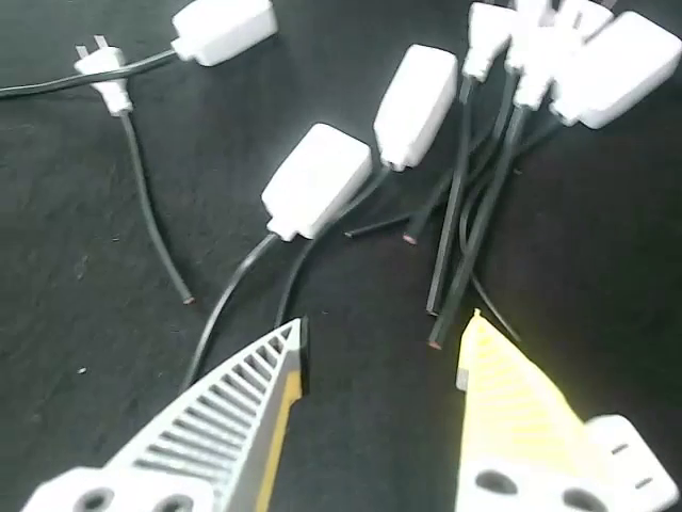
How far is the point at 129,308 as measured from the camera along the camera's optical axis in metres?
0.214

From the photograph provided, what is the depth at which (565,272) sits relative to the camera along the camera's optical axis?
0.202 meters

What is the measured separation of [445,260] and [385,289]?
28mm

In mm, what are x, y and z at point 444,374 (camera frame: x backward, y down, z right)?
(-194, 51, 46)

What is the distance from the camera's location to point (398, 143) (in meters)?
0.208

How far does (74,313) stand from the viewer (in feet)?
0.710

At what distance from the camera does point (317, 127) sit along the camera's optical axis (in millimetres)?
210

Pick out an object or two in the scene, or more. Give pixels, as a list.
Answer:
- black cords [457,203]

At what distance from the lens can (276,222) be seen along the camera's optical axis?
206mm

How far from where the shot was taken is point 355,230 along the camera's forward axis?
8.43 inches

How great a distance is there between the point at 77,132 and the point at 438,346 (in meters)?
0.201

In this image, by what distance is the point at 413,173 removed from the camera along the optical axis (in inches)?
8.62

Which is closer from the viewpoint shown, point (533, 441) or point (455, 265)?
point (533, 441)

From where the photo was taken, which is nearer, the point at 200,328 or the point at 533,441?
the point at 533,441

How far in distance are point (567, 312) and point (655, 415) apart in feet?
0.158

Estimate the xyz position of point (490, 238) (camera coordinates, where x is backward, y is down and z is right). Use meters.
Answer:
(-0.209, -0.004, 0.070)

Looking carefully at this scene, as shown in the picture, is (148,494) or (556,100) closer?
(148,494)

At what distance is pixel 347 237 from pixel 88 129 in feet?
0.466
